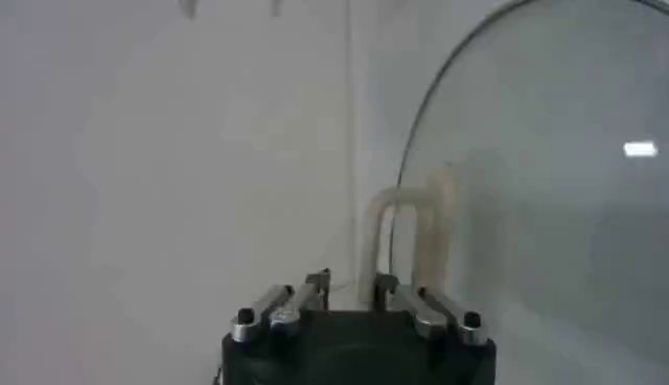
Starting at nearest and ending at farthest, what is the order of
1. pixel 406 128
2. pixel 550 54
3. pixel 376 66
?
pixel 550 54 < pixel 406 128 < pixel 376 66

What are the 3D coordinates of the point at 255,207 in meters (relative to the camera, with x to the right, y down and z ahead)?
(-0.132, 0.017, 0.572)

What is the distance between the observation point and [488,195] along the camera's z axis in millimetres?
248

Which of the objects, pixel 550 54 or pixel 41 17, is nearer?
pixel 550 54

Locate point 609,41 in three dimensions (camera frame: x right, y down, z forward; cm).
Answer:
(12.3, -7.0, 15.3)

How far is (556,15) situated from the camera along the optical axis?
184 mm

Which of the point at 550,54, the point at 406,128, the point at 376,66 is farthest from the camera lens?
the point at 376,66

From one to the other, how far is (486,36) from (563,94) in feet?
0.294

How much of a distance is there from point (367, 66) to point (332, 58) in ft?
0.237

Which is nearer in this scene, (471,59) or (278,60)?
(471,59)

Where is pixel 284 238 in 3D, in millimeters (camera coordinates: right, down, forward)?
(-85, 68, 577)

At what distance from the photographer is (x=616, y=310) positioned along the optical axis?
154mm

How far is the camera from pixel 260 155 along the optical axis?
56.9cm

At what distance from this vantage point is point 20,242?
1.785 feet

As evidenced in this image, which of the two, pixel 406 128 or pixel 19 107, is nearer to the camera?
pixel 406 128

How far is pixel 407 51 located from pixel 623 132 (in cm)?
27.2

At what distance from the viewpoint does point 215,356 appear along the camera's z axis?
1.894 ft

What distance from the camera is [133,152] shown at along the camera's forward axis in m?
0.552

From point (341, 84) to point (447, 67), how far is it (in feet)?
0.987

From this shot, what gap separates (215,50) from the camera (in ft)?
1.822

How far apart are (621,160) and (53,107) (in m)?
0.697

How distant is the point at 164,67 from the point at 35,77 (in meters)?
0.193

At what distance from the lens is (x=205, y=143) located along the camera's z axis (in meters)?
0.561
